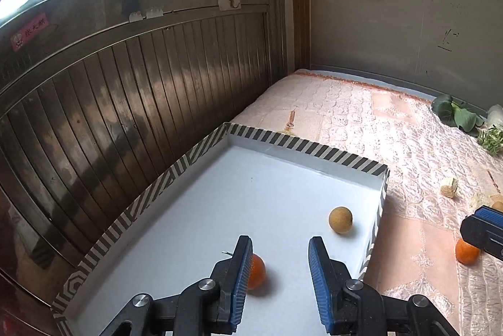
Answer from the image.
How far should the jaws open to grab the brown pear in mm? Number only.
23
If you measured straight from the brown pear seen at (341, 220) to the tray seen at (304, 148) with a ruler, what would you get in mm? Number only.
108
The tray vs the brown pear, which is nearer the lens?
brown pear
